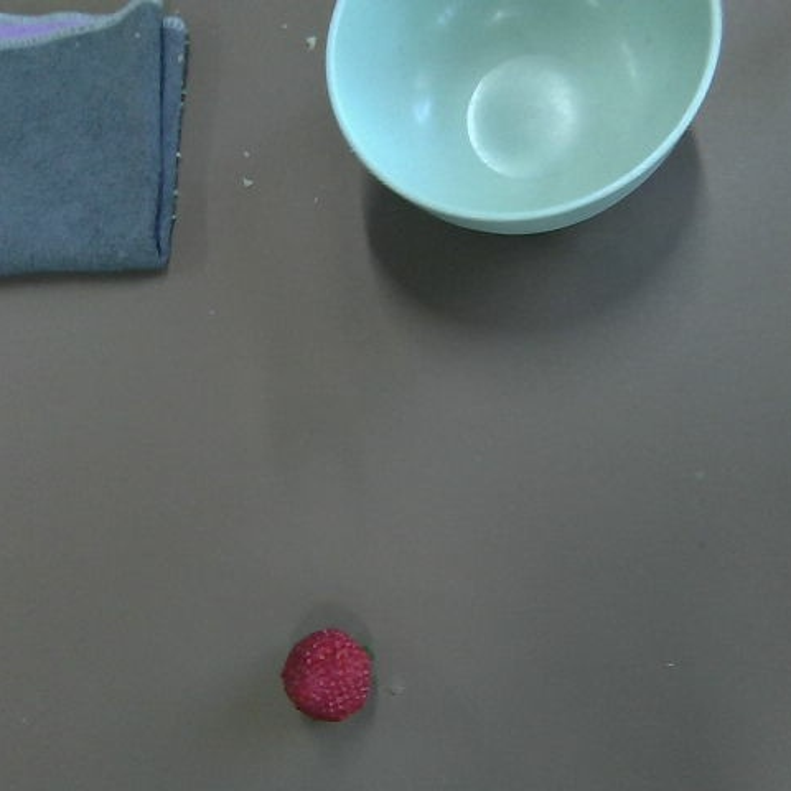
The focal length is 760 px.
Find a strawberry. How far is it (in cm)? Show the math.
Position in the image: (327, 674)
Edges: (296, 644), (360, 708)
Size in the image = √((360 - 296)² + (708 - 644)²) = 91 px
Actual size ≈ 3.2 cm
Depth = focal length × actual size / size in the image = 760 × 3.2 / 91 = 26.7 cm
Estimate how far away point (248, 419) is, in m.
0.31
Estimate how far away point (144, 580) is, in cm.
31.0
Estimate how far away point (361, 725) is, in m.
0.28
